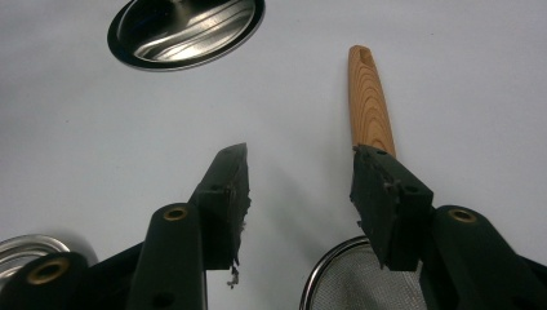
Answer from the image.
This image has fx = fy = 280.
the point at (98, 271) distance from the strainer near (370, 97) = 5.8 in
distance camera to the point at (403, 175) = 3.1 in
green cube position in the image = not found
